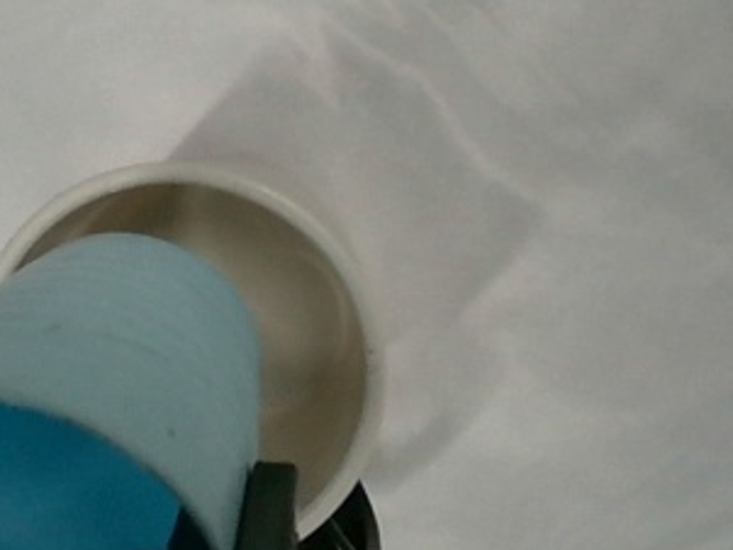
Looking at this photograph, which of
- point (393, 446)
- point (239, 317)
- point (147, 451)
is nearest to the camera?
point (147, 451)

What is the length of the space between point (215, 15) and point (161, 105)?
0.103 ft

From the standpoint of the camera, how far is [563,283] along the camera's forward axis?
29.2 centimetres

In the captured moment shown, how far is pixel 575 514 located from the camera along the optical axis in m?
0.307

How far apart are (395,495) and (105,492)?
0.397 feet

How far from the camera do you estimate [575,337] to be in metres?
0.296

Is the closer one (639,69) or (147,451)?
(147,451)

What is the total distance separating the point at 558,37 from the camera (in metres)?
0.278

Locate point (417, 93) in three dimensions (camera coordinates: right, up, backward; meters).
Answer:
(0.015, 0.054, -0.279)

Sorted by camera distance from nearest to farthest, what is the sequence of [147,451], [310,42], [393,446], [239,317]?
[147,451], [239,317], [310,42], [393,446]

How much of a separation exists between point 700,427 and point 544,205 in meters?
0.085

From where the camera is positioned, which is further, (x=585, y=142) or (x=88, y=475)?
(x=585, y=142)

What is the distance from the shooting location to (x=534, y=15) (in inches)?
10.86

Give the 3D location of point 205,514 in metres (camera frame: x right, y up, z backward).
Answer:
(-0.023, -0.033, -0.133)

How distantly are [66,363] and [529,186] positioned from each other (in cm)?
18.1

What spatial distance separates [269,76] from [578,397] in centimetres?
13.7

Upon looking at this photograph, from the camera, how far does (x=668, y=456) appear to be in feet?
0.997

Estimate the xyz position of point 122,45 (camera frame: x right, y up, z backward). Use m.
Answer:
(-0.073, 0.069, -0.274)

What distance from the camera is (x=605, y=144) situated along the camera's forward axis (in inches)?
11.19

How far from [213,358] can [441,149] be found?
5.30 inches

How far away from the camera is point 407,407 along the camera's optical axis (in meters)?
0.299

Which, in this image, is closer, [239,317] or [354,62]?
[239,317]

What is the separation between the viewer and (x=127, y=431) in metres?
0.128
